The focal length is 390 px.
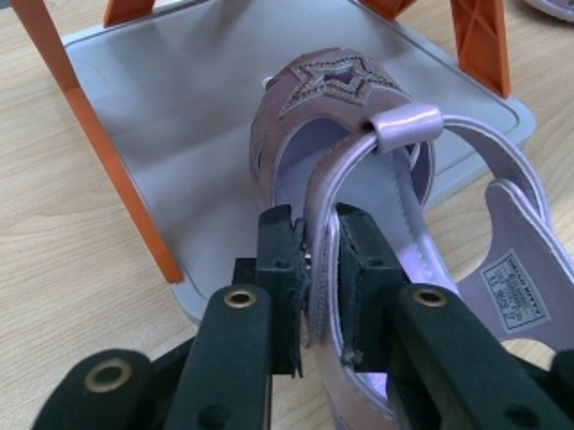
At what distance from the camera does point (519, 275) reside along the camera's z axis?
117mm

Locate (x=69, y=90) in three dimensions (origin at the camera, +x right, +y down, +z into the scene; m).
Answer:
(-0.081, -0.046, 0.140)

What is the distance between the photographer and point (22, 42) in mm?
299

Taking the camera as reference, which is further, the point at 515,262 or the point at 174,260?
the point at 174,260

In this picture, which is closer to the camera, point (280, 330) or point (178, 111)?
point (280, 330)

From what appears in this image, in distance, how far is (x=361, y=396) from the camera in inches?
3.29

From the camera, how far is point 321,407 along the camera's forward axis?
162mm

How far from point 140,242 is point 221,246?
45 millimetres

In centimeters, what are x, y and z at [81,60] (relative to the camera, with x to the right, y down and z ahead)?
(-14.9, -11.2, 27.4)

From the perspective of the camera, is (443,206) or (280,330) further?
(443,206)

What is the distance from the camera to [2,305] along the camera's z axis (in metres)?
0.181

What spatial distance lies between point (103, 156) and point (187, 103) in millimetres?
110

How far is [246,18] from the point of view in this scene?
0.306 meters

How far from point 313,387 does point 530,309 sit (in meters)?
0.091

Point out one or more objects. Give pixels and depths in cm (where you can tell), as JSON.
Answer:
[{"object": "printed label", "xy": [515, 289], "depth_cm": 12.1}, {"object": "stitched star", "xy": [334, 81], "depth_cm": 13.0}, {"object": "lilac sandal", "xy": [357, 180]}]

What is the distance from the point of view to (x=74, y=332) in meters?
0.175

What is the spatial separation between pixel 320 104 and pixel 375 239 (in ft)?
0.182

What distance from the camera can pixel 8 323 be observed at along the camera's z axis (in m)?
0.176
